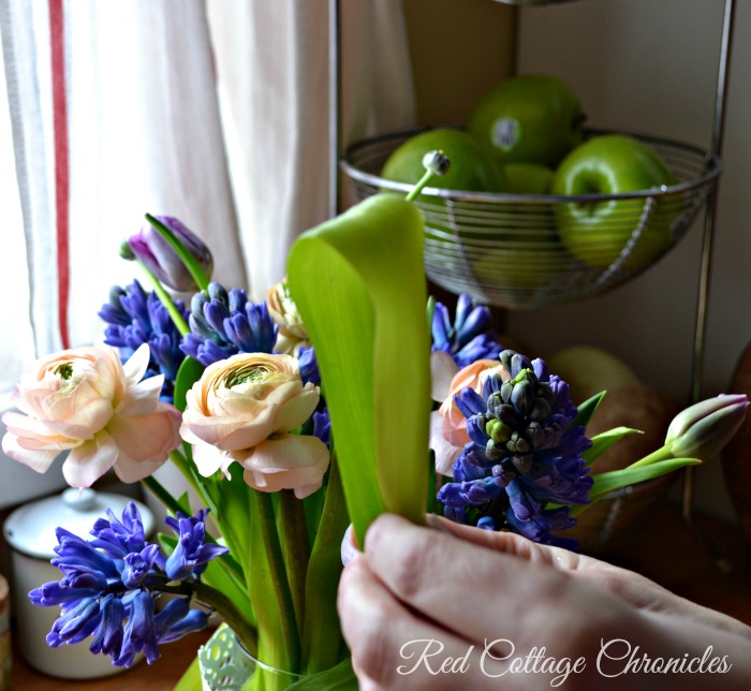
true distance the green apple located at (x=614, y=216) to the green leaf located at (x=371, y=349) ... 468 mm
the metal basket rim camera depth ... 951 mm
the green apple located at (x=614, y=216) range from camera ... 975 mm
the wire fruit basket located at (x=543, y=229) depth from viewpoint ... 1011 mm
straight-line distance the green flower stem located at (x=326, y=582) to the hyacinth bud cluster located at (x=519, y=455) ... 112 mm
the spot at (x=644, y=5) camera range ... 1208 mm
